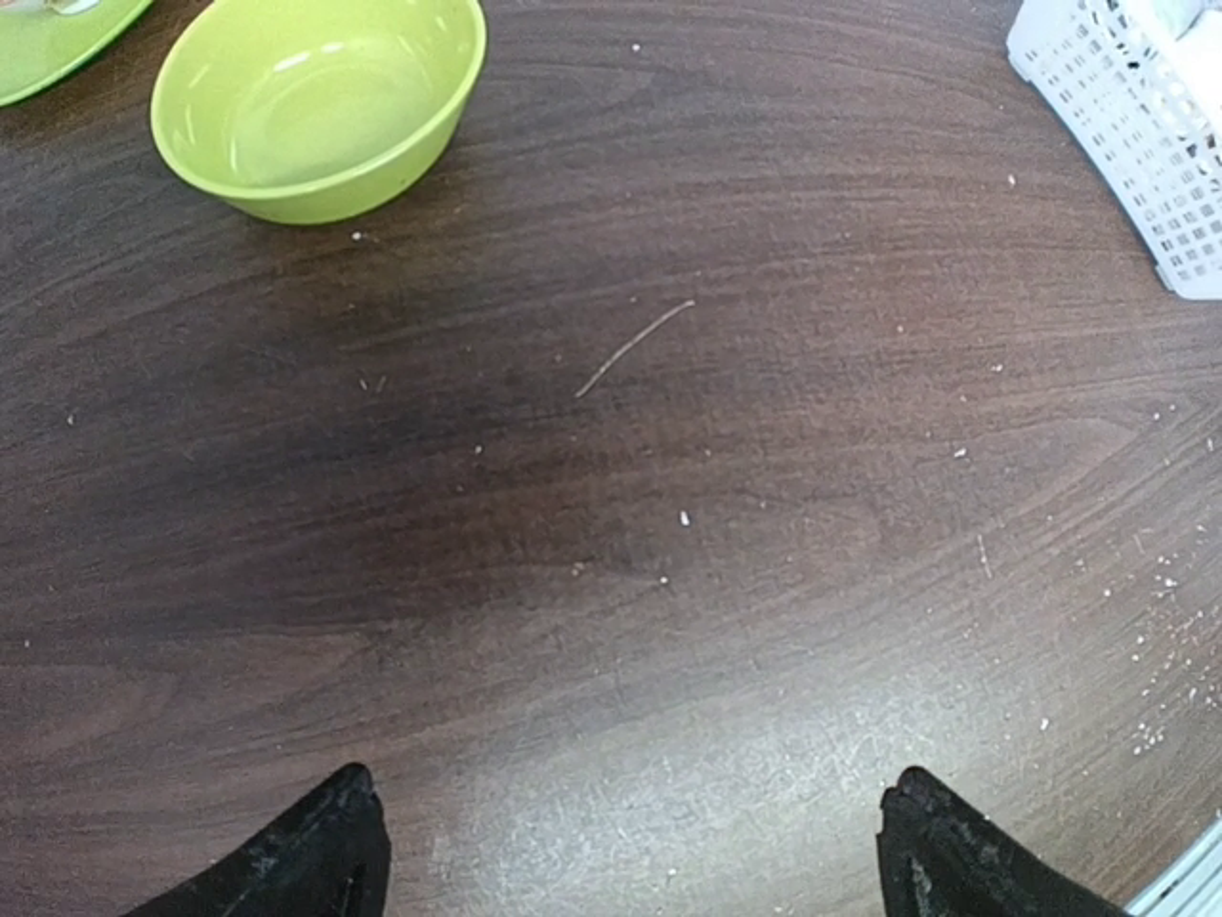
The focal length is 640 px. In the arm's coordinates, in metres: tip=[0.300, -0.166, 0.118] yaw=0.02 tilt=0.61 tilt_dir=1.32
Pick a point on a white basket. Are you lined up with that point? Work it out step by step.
White basket: pixel (1100, 62)
Going straight down, the gripper lands at: (570, 695)
Gap right in the picture ≈ 0.264 m
Gap up in the picture ≈ 0.297 m
Picture right, in the arm's axes = (cos(yaw), sin(yaw)) = (cos(0.02), sin(0.02)) = (1.000, 0.020)
Picture up, in the arm's axes = (-sin(yaw), cos(yaw)) = (-0.020, 1.000)
Move = gap right × picture right + gap up × picture up = 0.264 × (1.000, 0.020) + 0.297 × (-0.020, 1.000) = (0.258, 0.302) m
New position = tip + move = (0.300, -0.166) + (0.258, 0.302) = (0.558, 0.136) m
Length of the move = √(0.258² + 0.302²) = 0.397 m
Lined up (within 0.02 m)? 0.397 ≥ 0.02, so no
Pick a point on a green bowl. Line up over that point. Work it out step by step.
Green bowl: pixel (302, 109)
Going straight down, the gripper lands at: (570, 695)
Gap right in the picture ≈ -0.111 m
Gap up in the picture ≈ 0.205 m
Picture right, in the arm's axes = (cos(yaw), sin(yaw)) = (cos(0.02), sin(0.02)) = (1.000, 0.020)
Picture up, in the arm's axes = (-sin(yaw), cos(yaw)) = (-0.020, 1.000)
Move = gap right × picture right + gap up × picture up = -0.111 × (1.000, 0.020) + 0.205 × (-0.020, 1.000) = (-0.115, 0.203) m
New position = tip + move = (0.300, -0.166) + (-0.115, 0.203) = (0.185, 0.037) m
Length of the move = √((-0.115)² + 0.203²) = 0.233 m
Lined up to begin with (within 0.02 m)? 0.233 ≥ 0.02, so no
